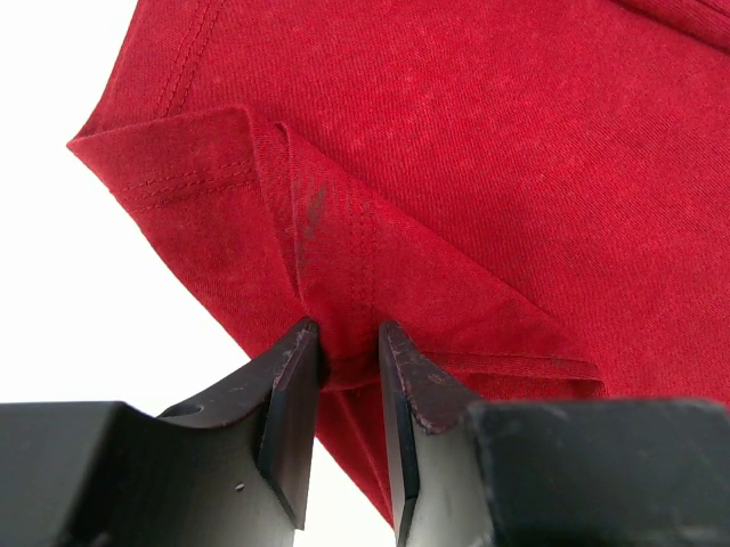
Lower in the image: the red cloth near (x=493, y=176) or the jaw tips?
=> the jaw tips
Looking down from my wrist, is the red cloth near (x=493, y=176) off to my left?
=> no
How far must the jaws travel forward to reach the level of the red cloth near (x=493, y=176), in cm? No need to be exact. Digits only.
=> 3
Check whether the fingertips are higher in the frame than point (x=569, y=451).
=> yes
